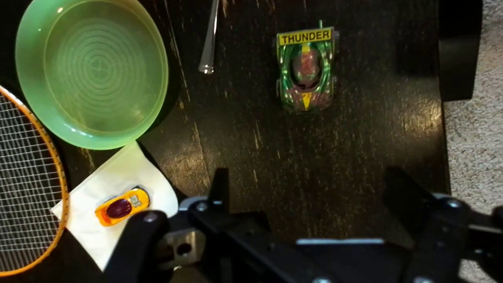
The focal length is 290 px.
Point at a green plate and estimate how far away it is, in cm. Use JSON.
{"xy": [29, 75], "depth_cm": 34.6}
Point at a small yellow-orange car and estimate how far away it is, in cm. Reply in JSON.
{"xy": [121, 206], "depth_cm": 36.4}
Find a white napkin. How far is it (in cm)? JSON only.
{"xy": [157, 192], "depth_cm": 36.7}
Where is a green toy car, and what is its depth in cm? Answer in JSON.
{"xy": [306, 75], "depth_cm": 26.5}
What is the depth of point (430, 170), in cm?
31.0
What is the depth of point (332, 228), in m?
0.341
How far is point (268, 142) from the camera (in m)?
0.334
